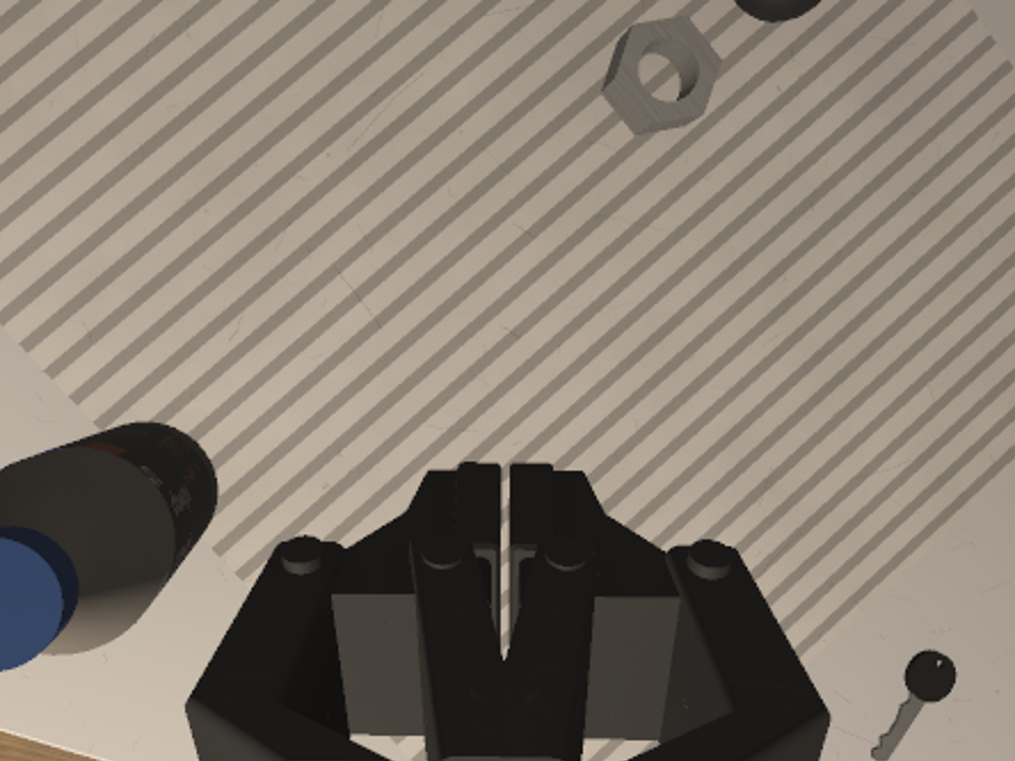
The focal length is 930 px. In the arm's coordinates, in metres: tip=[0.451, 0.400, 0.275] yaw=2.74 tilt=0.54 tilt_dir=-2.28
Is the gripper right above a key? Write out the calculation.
Key: at (922, 691)
Going straight down, the gripper lands at: (393, 411)
Gap right in the image ≈ 0.235 m
Gap up in the image ≈ -0.127 m
Image right, in the arm's axes = (cos(yaw), sin(yaw)) = (cos(2.74), sin(2.74)) = (-0.920, 0.391)
Image up, in the arm's axes = (-sin(yaw), cos(yaw)) = (-0.391, -0.920)
Move = gap right × image right + gap up × image up = 0.235 × (-0.920, 0.391) + (-0.127) × (-0.391, -0.920) = (-0.167, 0.209) m
Target = tip + move = (0.451, 0.400) + (-0.167, 0.209) = (0.284, 0.609) m
Length of the move = √((-0.167)² + 0.209²) = 0.268 m
Lined up (within 0.02 m)? 0.268 ≥ 0.02, so no
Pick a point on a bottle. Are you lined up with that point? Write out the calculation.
Bottle: at (67, 547)
Going straight down, the gripper lands at: (393, 411)
Gap right in the image ≈ -0.086 m
Gap up in the image ≈ -0.022 m
Image right, in the arm's axes = (cos(yaw), sin(yaw)) = (cos(2.74), sin(2.74)) = (-0.920, 0.391)
Image up, in the arm's axes = (-sin(yaw), cos(yaw)) = (-0.391, -0.920)
Move = gap right × image right + gap up × image up = -0.086 × (-0.920, 0.391) + (-0.022) × (-0.391, -0.920) = (0.088, -0.013) m
Target = tip + move = (0.451, 0.400) + (0.088, -0.013) = (0.539, 0.387) m
Length of the move = √(0.088² + (-0.013)²) = 0.089 m
Lined up (within 0.02 m)? 0.089 ≥ 0.02, so no
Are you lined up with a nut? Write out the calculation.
Nut: at (689, 69)
Going straight down, the gripper lands at: (393, 411)
Gap right in the image ≈ 0.118 m
Gap up in the image ≈ 0.138 m
Image right, in the arm's axes = (cos(yaw), sin(yaw)) = (cos(2.74), sin(2.74)) = (-0.920, 0.391)
Image up, in the arm's axes = (-sin(yaw), cos(yaw)) = (-0.391, -0.920)
Move = gap right × image right + gap up × image up = 0.118 × (-0.920, 0.391) + 0.138 × (-0.391, -0.920) = (-0.163, -0.081) m
Target = tip + move = (0.451, 0.400) + (-0.163, -0.081) = (0.288, 0.319) m
Length of the move = √((-0.163)² + (-0.081)²) = 0.182 m
Lined up (within 0.02 m)? 0.182 ≥ 0.02, so no
